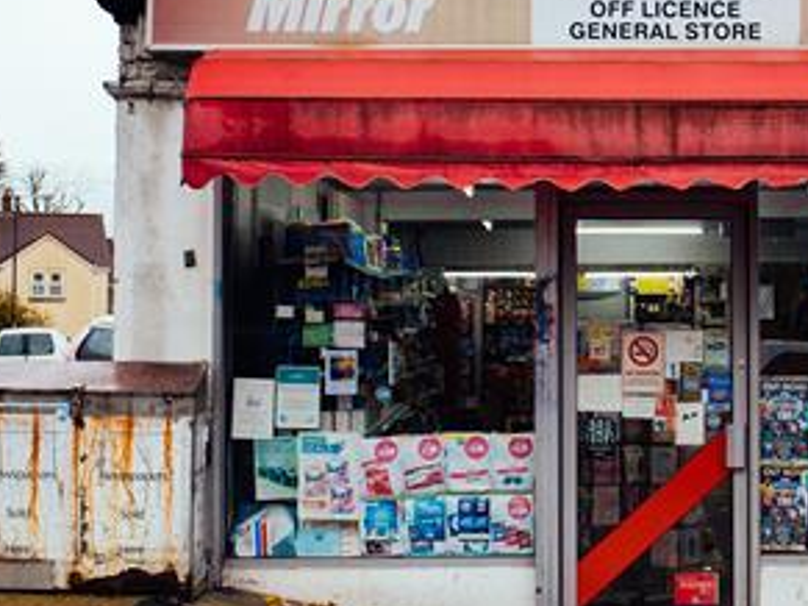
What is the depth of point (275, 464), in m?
7.027
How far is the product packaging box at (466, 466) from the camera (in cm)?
709.4
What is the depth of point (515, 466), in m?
7.074
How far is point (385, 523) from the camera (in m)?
7.020
